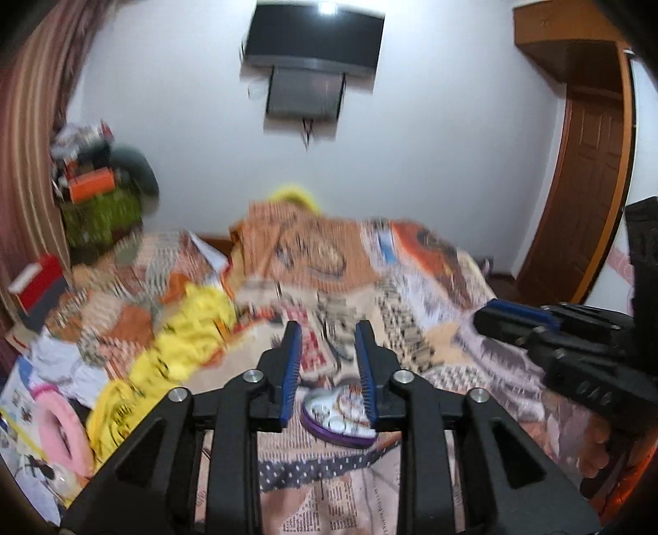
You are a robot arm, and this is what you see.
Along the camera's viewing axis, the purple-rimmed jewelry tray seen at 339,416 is 267 mm out.
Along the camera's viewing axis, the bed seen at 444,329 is 420 mm out.
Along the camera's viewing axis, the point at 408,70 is 1122 mm out.
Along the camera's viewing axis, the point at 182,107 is 1090 mm out.
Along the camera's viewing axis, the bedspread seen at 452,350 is 361 mm out.
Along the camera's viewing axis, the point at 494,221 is 1717 mm out.
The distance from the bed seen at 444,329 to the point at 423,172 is 1337 mm.
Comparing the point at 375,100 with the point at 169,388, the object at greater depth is the point at 375,100.
